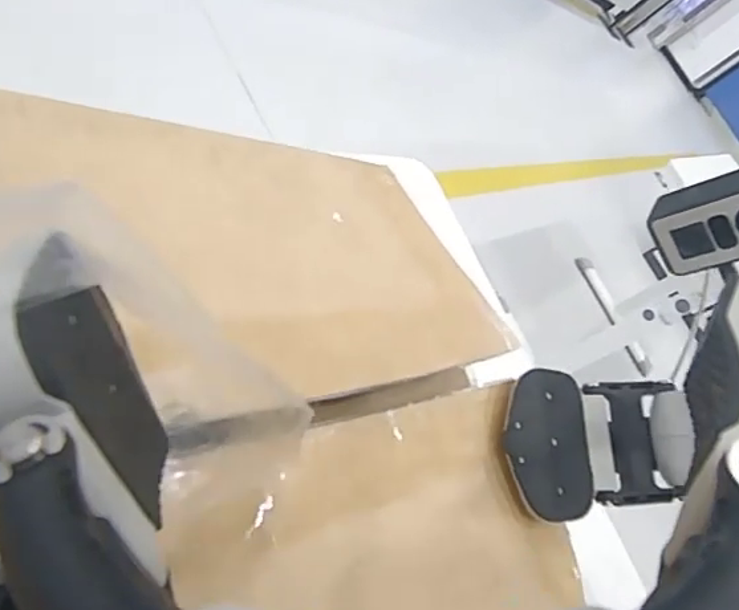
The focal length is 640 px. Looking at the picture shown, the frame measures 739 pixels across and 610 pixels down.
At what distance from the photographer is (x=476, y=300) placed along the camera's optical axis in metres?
0.286

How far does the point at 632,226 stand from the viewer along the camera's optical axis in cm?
305.5

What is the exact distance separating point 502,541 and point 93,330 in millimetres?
201

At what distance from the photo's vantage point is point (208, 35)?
1537 millimetres

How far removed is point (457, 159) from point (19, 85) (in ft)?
4.631

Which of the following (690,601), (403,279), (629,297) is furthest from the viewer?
(629,297)

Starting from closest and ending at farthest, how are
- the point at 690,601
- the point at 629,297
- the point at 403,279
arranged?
the point at 690,601 → the point at 403,279 → the point at 629,297

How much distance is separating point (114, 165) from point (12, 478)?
0.152 m

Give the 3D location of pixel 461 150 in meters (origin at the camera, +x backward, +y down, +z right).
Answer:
(-2.208, -0.551, 0.328)

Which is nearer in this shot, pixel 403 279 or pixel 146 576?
pixel 146 576

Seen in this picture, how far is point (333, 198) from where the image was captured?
27.1 cm

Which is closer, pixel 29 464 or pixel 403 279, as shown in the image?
pixel 29 464

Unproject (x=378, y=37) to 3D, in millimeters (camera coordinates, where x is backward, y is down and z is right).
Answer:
(-2171, -949, 33)

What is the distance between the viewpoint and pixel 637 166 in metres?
3.562

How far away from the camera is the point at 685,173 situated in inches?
55.52

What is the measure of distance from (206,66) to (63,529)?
1.572 m

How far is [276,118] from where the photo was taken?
1581mm

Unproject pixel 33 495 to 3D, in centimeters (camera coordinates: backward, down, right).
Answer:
(-7.5, 2.2, -3.8)

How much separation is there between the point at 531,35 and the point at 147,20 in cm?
252.2

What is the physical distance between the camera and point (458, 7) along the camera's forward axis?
2.816 metres

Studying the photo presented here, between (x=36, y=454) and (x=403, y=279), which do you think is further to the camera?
(x=403, y=279)

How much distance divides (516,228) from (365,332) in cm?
208.5

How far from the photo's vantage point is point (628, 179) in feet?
10.917
